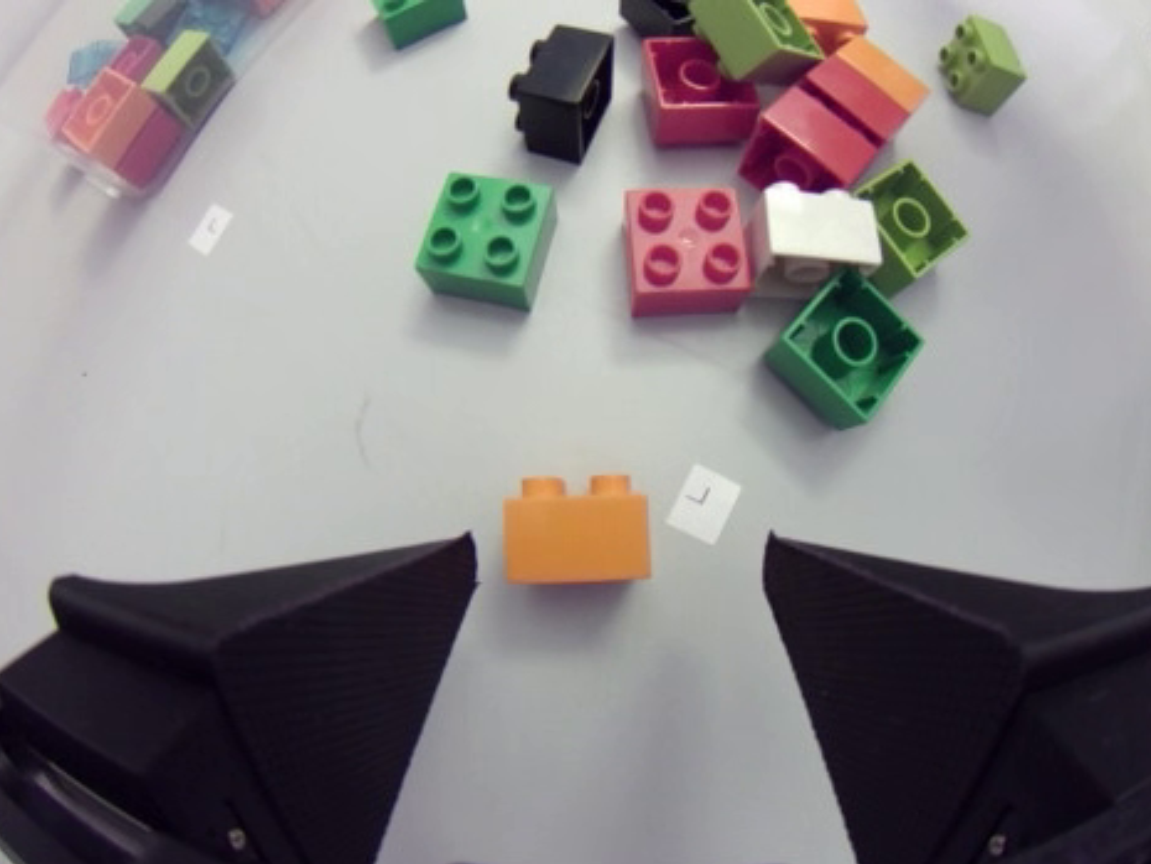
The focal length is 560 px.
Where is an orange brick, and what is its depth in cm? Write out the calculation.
Location: (573, 533)
Endpoints: (506, 532), (647, 527)
Apparent size = sqrt((647 - 506)^2 + (532 - 527)^2) = 141 px
Real size: about 3.1 cm
Depth = focal length * real size / apparent size = 560 * 3.1 / 141 = 12.3 cm
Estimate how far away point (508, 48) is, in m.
0.177
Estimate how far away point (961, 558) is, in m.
0.151
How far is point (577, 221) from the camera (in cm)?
16.5
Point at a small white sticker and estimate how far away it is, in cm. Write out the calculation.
Location: (704, 506)
Endpoints: (690, 532), (718, 477)
Apparent size = sqrt((718 - 690)^2 + (532 - 477)^2) = 62 px
Real size: about 1.7 cm
Depth = focal length * real size / apparent size = 560 * 1.7 / 62 = 15.4 cm
